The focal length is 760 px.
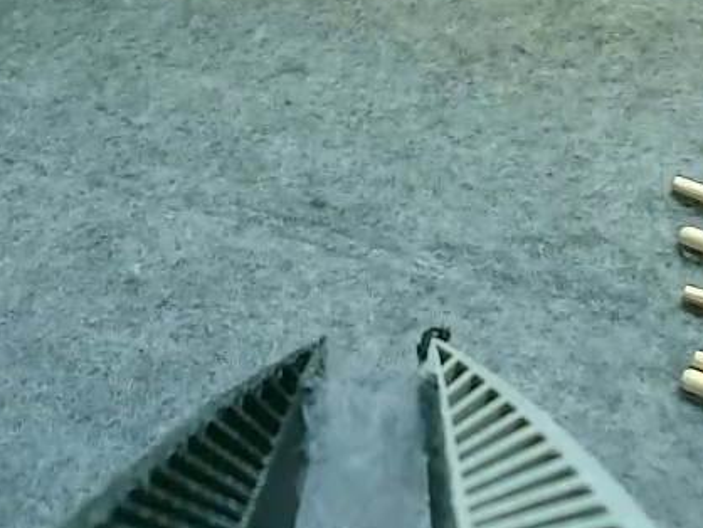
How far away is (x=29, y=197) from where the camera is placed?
0.27m

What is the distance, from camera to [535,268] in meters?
0.22

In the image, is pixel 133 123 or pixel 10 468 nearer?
pixel 10 468

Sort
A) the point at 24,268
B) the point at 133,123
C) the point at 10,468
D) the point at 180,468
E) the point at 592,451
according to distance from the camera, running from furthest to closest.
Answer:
the point at 133,123 > the point at 24,268 > the point at 10,468 > the point at 592,451 > the point at 180,468

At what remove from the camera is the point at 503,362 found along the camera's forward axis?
8.13 inches

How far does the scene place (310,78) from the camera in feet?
0.92

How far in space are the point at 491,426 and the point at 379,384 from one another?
9.5 centimetres

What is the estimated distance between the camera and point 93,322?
9.24 inches

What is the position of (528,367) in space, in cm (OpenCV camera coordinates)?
(4.8, 2.8, 20.5)

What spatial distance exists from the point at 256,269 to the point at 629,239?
11.2 cm

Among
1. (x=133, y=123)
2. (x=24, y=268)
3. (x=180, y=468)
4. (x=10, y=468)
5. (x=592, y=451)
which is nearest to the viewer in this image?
(x=180, y=468)

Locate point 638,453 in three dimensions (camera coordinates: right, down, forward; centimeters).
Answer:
(7.1, 4.7, 18.9)

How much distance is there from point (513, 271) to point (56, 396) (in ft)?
0.45

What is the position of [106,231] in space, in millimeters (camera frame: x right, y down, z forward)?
(-82, -11, 254)

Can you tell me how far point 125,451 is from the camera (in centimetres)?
21.0

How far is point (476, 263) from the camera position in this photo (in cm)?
22.5

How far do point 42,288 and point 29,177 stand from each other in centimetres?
5.1

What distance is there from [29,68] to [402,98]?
0.15 meters

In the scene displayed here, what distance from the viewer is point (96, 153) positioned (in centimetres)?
27.4

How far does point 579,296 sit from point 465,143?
0.218ft

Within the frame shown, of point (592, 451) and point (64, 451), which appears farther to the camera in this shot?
point (64, 451)

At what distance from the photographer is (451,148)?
0.821 feet

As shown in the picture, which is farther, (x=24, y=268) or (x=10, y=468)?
(x=24, y=268)
